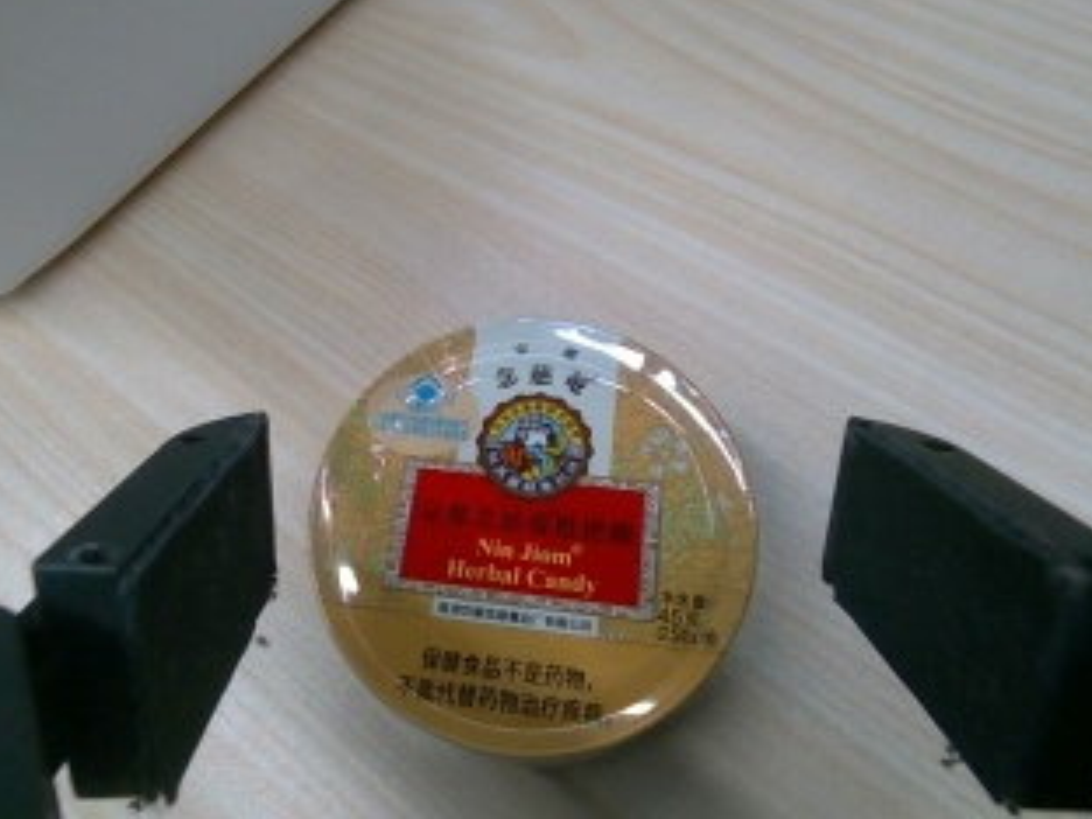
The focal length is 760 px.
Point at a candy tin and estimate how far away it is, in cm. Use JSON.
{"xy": [533, 530], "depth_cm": 11.7}
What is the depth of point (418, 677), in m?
0.110
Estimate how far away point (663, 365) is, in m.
0.127
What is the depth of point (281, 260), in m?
0.170
